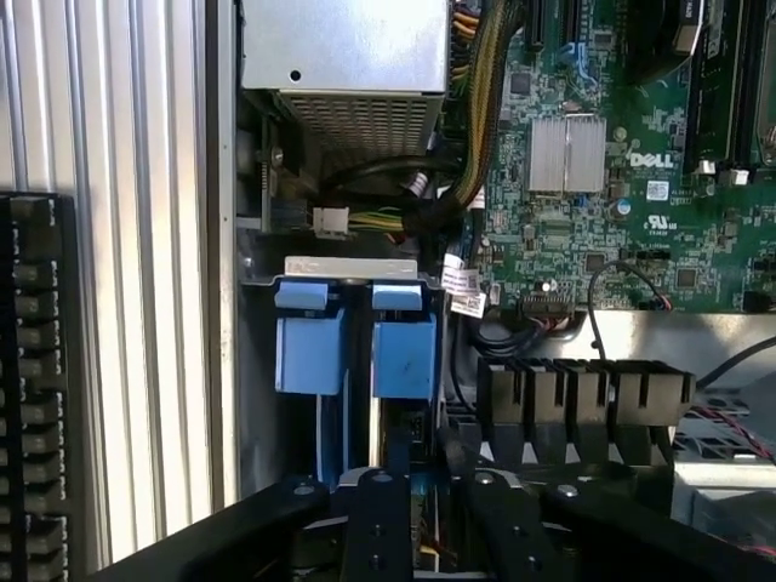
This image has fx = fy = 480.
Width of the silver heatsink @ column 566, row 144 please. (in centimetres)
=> ~4.4 cm
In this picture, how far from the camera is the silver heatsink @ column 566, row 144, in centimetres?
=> ~28.3 cm
